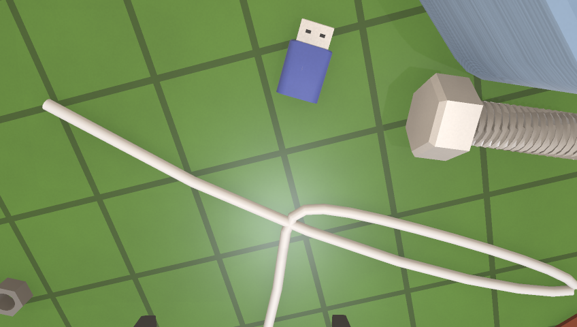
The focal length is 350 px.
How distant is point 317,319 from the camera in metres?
0.200

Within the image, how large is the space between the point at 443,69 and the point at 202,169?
0.121 meters

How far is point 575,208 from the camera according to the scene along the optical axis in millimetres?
182

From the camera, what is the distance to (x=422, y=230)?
17.8 centimetres

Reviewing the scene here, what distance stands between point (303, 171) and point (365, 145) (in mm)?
32

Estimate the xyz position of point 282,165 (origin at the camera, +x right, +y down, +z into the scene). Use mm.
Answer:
(-3, 1, 172)

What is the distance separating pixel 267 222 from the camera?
0.181 metres

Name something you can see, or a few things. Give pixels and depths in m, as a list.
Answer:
- bolt [499, 127]: 0.143 m
- plug [306, 62]: 0.149 m
- nut [16, 292]: 0.181 m

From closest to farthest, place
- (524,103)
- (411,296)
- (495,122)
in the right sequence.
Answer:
1. (495,122)
2. (524,103)
3. (411,296)

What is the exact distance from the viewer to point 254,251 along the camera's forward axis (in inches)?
7.31

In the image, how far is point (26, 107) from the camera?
16.1 centimetres

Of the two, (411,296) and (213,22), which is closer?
(213,22)

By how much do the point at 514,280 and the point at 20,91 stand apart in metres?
0.264

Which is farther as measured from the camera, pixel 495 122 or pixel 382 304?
pixel 382 304

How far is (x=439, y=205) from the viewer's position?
0.180m

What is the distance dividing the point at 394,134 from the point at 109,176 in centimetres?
13.8

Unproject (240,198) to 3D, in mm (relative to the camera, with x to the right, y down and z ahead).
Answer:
(-23, 17, 172)

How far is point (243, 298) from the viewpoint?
0.638 feet
